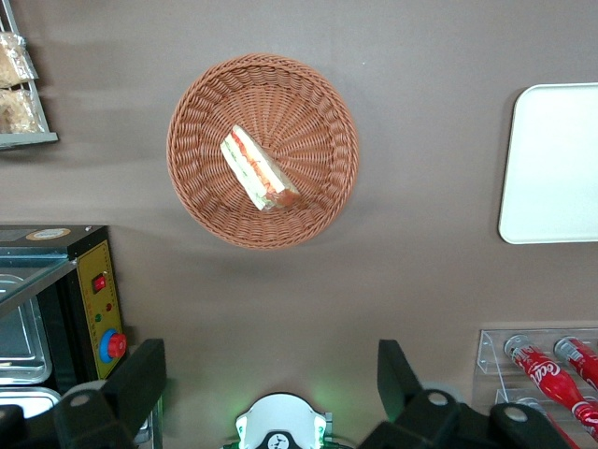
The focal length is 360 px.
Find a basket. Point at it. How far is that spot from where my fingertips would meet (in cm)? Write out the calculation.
Where the fingertips would meet: at (274, 345), depth ~ 16.3 cm
Basket: at (308, 104), depth ~ 56.6 cm
Ahead = object depth - fingertip depth = 56.6 - 16.3 = 40.3 cm
Right of the fingertips ~ 2.3 cm
Down from the fingertips ~ -24.8 cm
Distance = sqrt(ahead**2 + right**2 + down**2) = sqrt(40.3**2 + 2.3**2 + (-24.8)**2) = 47.4 cm
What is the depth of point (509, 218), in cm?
63.4
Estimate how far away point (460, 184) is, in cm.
62.0
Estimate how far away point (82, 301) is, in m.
0.558
